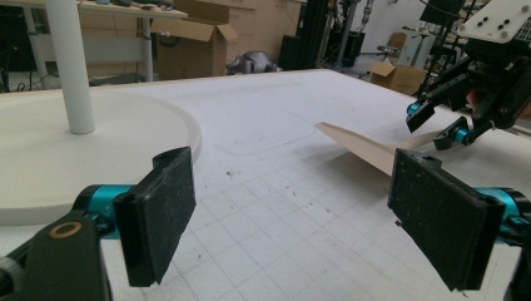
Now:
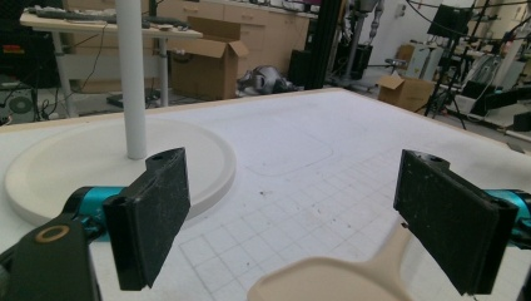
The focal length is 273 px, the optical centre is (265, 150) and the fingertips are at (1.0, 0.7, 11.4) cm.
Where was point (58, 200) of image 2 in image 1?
out of view
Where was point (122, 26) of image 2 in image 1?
out of view
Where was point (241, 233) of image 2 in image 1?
[197, 219]
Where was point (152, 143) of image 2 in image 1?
[104, 118]
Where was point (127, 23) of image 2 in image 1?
out of view
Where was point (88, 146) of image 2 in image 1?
[22, 118]
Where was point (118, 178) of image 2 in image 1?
[57, 154]
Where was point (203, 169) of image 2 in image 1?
[161, 145]
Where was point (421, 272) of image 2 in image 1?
[409, 265]
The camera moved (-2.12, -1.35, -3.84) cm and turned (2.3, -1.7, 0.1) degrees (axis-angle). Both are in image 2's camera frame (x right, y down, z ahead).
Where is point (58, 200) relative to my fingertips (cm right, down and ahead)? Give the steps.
Match in image 1: out of view, so can't triangulate
Depth by eye ≈ 21.3 cm
Right of the camera ≈ -16.4 cm
Down from the camera ≈ 3.9 cm
From the fingertips = (right, down, depth) − fingertips = (-16.4, 3.9, 21.3) − (1.0, 0.7, 11.4) = (-17.4, 3.2, 9.9) cm
Between the fingers? no
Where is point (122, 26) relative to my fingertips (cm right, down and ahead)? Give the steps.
Match in image 1: out of view, so can't triangulate
Depth by eye ≈ 22.5 cm
Right of the camera ≈ -12.0 cm
Down from the camera ≈ -10.3 cm
From the fingertips = (right, down, depth) − fingertips = (-12.0, -10.3, 22.5) − (1.0, 0.7, 11.4) = (-13.0, -11.0, 11.1) cm
Between the fingers? no
